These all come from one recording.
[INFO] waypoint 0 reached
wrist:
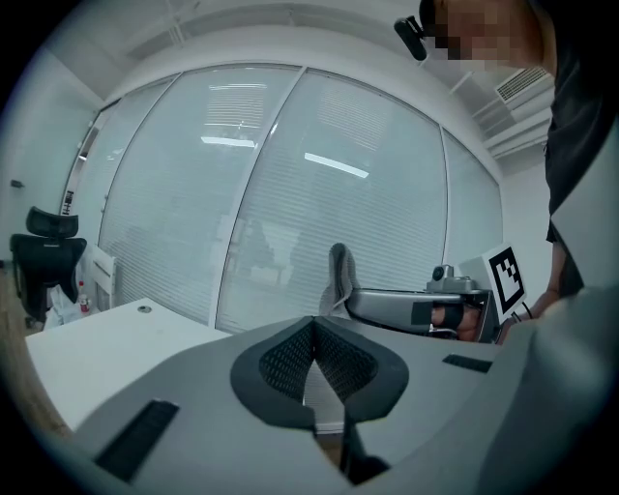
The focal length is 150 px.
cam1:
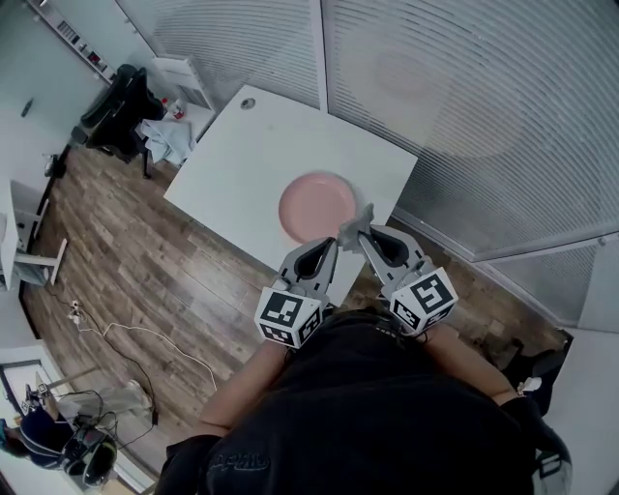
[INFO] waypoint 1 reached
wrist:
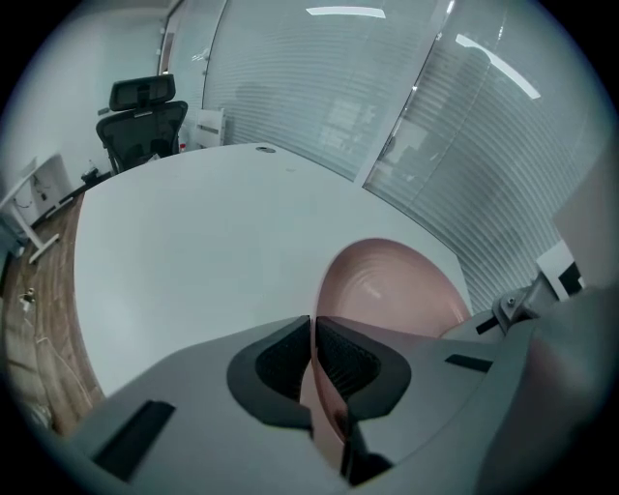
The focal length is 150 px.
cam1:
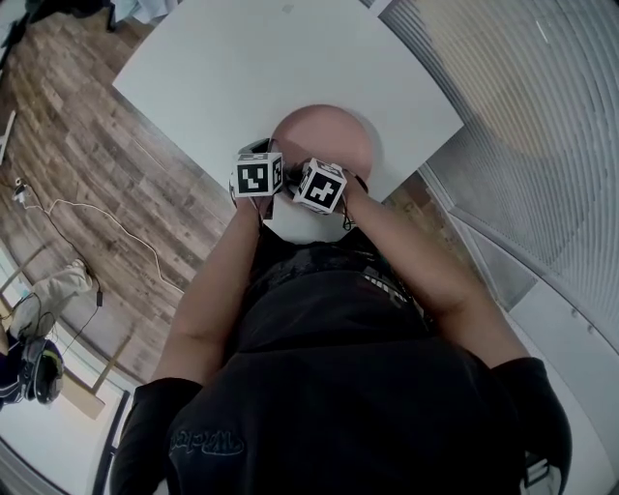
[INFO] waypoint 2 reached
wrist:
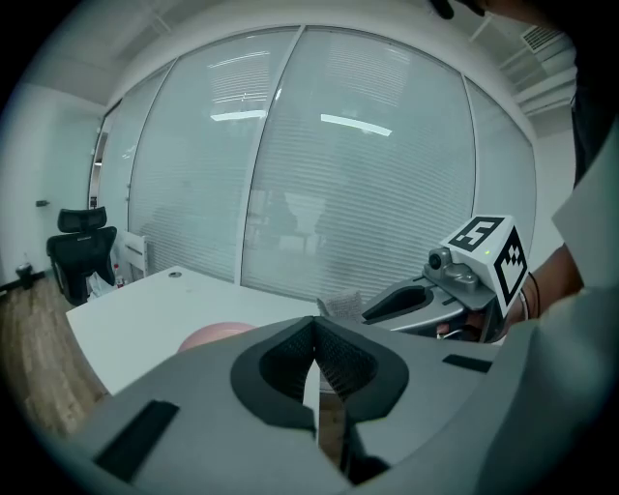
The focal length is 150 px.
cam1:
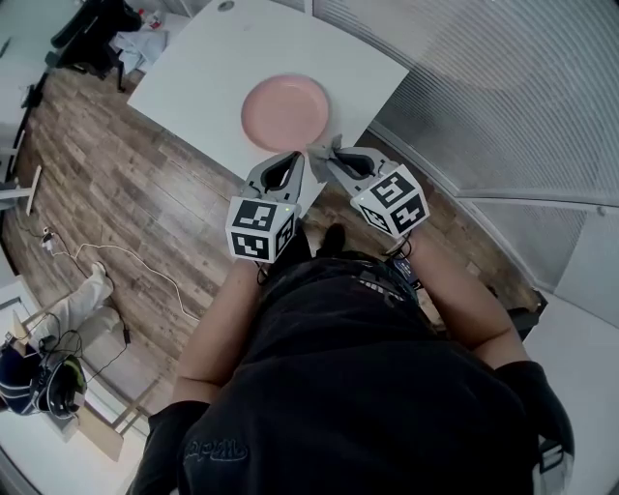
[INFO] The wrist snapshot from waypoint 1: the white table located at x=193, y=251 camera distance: 13 centimeters
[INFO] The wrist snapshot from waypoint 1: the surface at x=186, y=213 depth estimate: 16 centimeters
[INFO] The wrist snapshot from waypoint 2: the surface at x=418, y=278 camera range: 16 centimeters
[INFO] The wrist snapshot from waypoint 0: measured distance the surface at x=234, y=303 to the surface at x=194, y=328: 20 centimeters
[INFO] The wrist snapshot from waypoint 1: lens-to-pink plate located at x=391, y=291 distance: 16 centimeters
